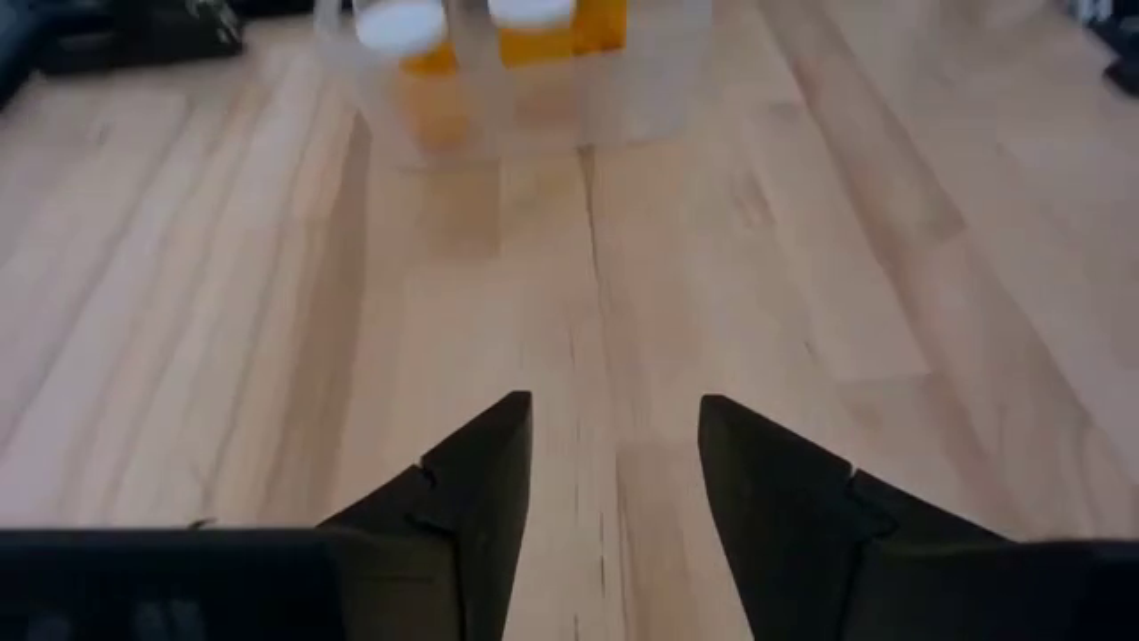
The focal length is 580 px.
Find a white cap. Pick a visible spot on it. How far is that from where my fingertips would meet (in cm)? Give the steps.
Where the fingertips would meet: at (627, 427), depth ≈ 11.0 cm
White cap: at (401, 25), depth ≈ 28.1 cm
Forward = object depth - fingertip depth = 28.1 - 11.0 = 17.1 cm
Right of the fingertips ≈ -9.5 cm
Down from the fingertips ≈ -16.7 cm
Total distance = √(forward² + right² + down²) = √(17.1² + (-9.5)² + (-16.7)²) = 25.7 cm
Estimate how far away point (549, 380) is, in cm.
24.4
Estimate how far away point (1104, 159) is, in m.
0.302
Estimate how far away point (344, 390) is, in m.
0.245
